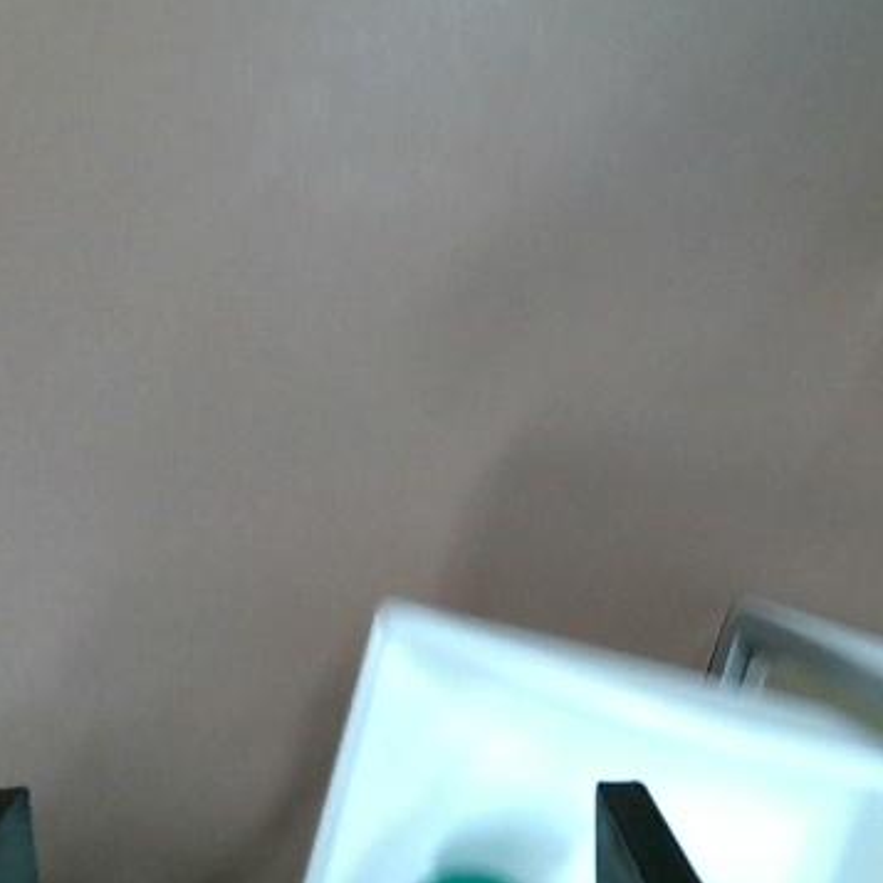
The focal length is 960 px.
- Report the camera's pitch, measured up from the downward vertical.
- 9 degrees.
